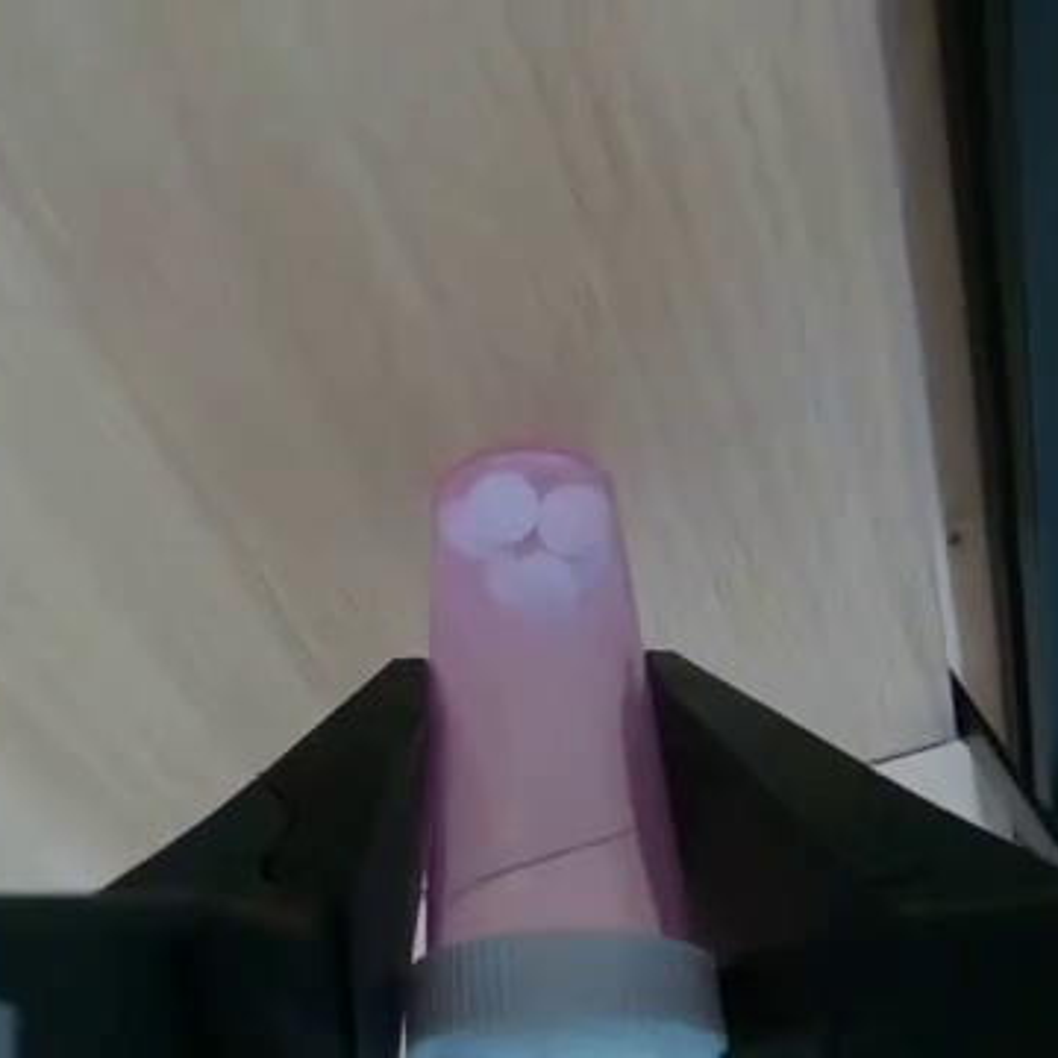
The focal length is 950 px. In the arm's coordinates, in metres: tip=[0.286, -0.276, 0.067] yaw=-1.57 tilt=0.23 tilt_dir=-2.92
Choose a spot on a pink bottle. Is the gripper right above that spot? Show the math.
Pink bottle: pixel (562, 971)
Where the gripper would land: (502, 564)
Offset right in the picture ≈ -0.003 m
Offset up in the picture ≈ 0.009 m (as if seen from straight overhead; perspective puts the point's pixel below the landing spot)
Picture right, in the arm's axes = (cos(yaw), sin(yaw)) = (cos(-1.57), sin(-1.57)) = (0.001, -1.000)
Picture up, in the arm's axes = (-sin(yaw), cos(yaw)) = (1.000, 0.001)
Move = offset right × picture right + offset up × picture up = -0.003 × (0.001, -1.000) + 0.009 × (1.000, 0.001) = (0.009, 0.003) m
New position = tip + move = (0.286, -0.276) + (0.009, 0.003) = (0.295, -0.273) m
Length of the move = √(0.009² + 0.003²) = 0.009 m
Lined up (within 0.02 m)? 0.009 < 0.02, so yes
